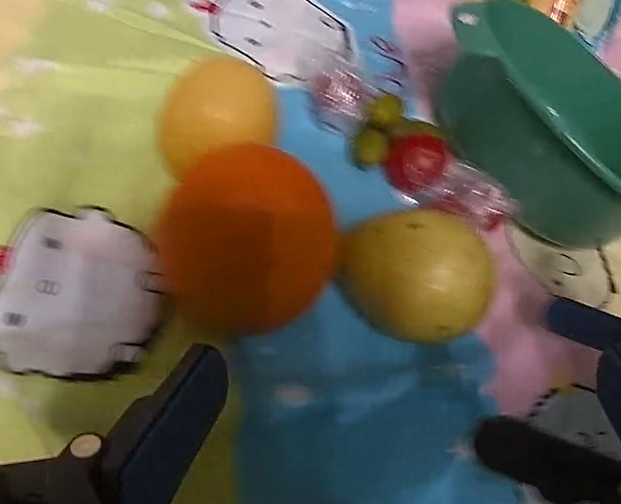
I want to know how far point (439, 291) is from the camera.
In camera coordinates, point (439, 291) has a depth of 16.7 centimetres.
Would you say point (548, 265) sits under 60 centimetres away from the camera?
yes
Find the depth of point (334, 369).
The range from the camera to point (334, 369) is 17.6 centimetres.
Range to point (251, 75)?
The camera sees point (251, 75) at a depth of 17.8 centimetres.
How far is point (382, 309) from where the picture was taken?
Along the camera's viewing axis, point (382, 309) is 17.7 centimetres out.
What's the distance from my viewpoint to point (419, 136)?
The distance between the lens and point (419, 136) is 23.9 centimetres.
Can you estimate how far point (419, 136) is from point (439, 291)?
A string stretched from point (439, 291) to point (419, 136) would measure 10.8 centimetres.
